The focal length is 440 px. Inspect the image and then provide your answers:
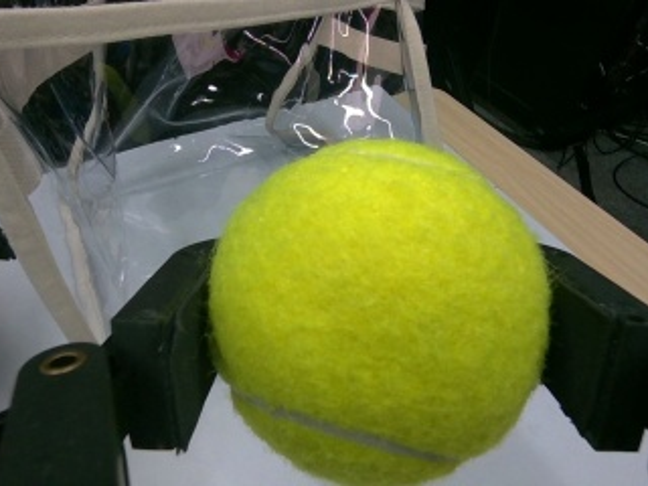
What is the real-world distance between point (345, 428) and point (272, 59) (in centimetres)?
37.1

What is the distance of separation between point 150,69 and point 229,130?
4.60 inches

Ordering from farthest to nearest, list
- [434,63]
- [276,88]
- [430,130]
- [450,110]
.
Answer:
[434,63] → [450,110] → [276,88] → [430,130]

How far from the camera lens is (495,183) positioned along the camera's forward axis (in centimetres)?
45.0

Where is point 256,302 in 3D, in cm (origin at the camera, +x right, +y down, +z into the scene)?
(-1.1, 1.0, 7.1)

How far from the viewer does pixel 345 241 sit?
67 millimetres

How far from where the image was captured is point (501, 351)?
0.223ft

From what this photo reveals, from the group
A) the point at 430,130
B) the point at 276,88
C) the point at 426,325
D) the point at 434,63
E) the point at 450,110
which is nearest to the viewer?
the point at 426,325

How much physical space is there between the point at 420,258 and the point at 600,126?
6.119ft

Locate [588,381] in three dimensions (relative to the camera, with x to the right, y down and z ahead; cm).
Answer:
(4.4, 2.3, 7.3)

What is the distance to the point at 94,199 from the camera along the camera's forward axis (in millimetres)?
365

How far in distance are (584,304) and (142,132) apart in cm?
38.8

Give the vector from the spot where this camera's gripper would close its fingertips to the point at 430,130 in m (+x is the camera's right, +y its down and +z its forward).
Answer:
(0.058, -0.079, 0.170)

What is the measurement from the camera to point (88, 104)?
30.3 centimetres

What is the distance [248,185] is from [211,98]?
3.19 inches

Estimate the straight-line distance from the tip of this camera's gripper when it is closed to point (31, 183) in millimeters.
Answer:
127

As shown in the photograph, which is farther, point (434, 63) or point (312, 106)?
point (434, 63)

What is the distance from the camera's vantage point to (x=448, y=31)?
1384 mm

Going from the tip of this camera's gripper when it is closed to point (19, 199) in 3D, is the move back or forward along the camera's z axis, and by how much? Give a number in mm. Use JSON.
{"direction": "forward", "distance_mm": 40}

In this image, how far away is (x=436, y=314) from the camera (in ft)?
0.214

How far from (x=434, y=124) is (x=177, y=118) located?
0.223 meters

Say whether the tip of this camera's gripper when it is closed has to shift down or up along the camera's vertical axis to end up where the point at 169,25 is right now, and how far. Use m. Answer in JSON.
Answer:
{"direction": "up", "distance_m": 0.080}

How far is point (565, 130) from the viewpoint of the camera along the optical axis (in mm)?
1503

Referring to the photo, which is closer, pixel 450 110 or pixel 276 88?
pixel 276 88

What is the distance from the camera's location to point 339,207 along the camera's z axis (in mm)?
69

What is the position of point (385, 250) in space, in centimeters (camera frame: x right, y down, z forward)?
(0.9, 0.1, 6.6)

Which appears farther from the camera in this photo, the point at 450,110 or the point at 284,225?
the point at 450,110
